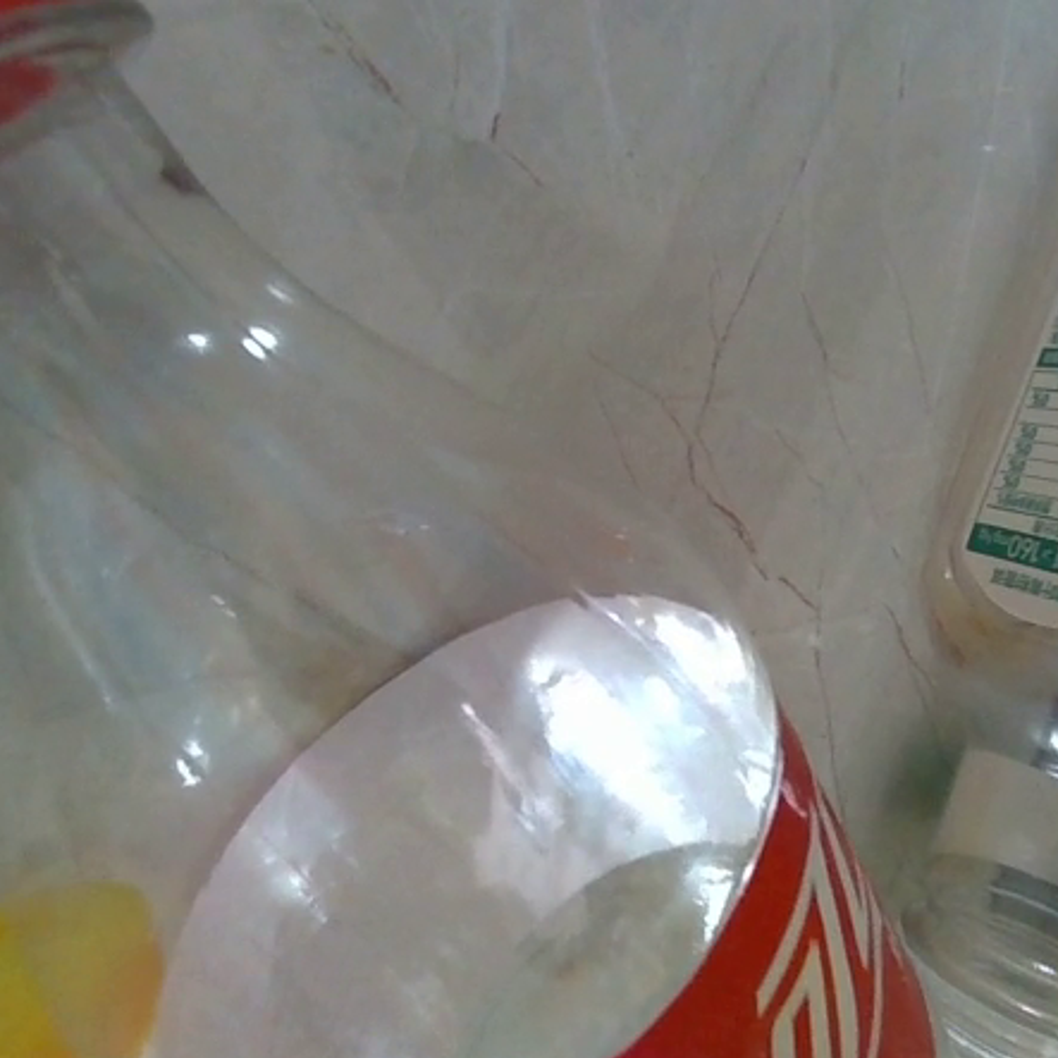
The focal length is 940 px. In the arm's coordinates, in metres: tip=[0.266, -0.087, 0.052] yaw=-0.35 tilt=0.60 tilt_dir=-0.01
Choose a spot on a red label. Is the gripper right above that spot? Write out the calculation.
Red label: pixel (772, 1052)
Spot straight below the gripper: (620, 931)
Offset right in the image ≈ -0.005 m (measured parallel to the ground, though from here the point appears right of the landing spot)
Offset up in the image ≈ 0.008 m (measured parallel to the ground, though from here the point appears below the landing spot)
Image right, in the arm's axes = (cos(yaw), sin(yaw)) = (cos(-0.35), sin(-0.35)) = (0.939, -0.343)
Image up, in the arm's axes = (-sin(yaw), cos(yaw)) = (0.343, 0.939)
Move = offset right * image right + offset up * image up = -0.005 * (0.939, -0.343) + 0.008 * (0.343, 0.939) = (-0.002, 0.009) m
Target = tip + move = (0.266, -0.087) + (-0.002, 0.009) = (0.264, -0.078) m
Length of the move = sqrt((-0.002)^2 + 0.009^2) = 0.009 m
Lined up (within 0.02 m)? 0.009 < 0.02, so yes
